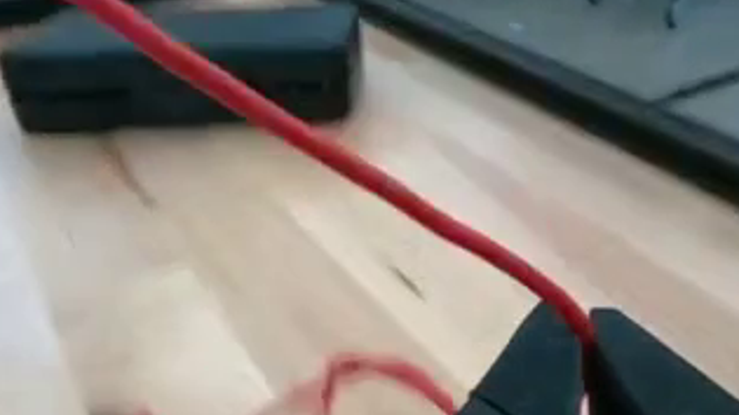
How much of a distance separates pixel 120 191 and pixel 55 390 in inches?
4.61

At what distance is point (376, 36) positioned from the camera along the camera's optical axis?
1.583 feet

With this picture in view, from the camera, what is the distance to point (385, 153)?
344 mm

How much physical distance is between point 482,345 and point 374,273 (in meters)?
0.054

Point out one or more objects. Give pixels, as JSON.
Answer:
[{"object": "red cord", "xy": [226, 85]}]

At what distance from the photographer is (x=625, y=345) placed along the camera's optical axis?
0.085m

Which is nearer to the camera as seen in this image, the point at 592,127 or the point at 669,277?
the point at 669,277

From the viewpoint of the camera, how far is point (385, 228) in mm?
290

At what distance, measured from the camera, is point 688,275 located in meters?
0.245

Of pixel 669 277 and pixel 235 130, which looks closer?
pixel 669 277

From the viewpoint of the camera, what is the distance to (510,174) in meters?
0.317

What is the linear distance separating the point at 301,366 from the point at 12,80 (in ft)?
0.748

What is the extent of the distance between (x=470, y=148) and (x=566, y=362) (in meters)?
0.265

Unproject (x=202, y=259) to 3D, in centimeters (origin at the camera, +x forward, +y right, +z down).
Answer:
(28.4, -5.7, 1.8)

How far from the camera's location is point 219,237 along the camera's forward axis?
0.296 meters

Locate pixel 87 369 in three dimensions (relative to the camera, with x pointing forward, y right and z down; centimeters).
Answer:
(23.9, -8.0, 4.7)

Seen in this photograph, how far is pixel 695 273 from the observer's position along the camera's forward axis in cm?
24.6

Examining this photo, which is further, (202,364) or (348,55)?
(348,55)
